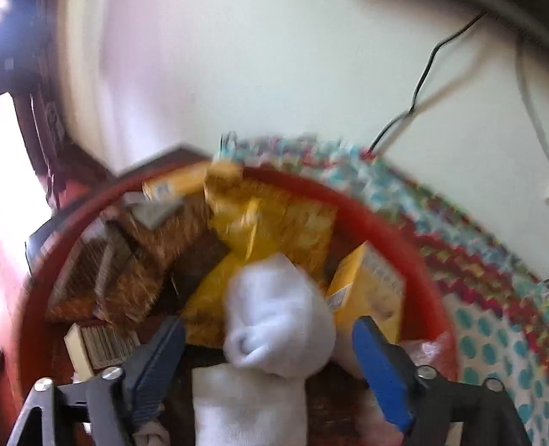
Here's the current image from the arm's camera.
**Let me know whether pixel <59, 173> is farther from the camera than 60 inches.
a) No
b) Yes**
a

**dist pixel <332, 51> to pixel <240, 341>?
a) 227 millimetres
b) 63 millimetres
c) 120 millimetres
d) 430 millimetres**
d

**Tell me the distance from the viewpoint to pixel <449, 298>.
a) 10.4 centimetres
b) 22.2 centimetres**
b

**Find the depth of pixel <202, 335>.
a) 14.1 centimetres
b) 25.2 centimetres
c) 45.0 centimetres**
a

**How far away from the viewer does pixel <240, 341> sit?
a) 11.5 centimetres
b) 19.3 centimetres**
a

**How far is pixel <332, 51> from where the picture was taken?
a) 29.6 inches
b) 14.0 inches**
b

